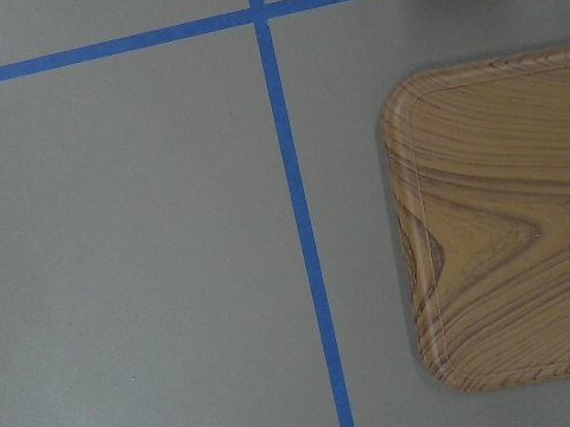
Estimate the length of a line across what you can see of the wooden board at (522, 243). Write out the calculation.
Physical span ≈ 21.2 cm
Edge pixels: (494, 61), (544, 379)
Span in pixels = √((544 - 494)² + (379 - 61)²) = 322 px
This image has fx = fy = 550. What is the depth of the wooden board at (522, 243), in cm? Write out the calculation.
Distance from the camera = focal length × physical span / span in pixels = 550 × 21.2 / 322 = 36.2 cm
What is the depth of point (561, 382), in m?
0.38
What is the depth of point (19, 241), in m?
0.39
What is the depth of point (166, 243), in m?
0.39
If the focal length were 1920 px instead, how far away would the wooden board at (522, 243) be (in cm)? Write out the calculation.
Distance from the camera = focal length × physical span / span in pixels = 1920 × 21.2 / 322 = 126.4 cm
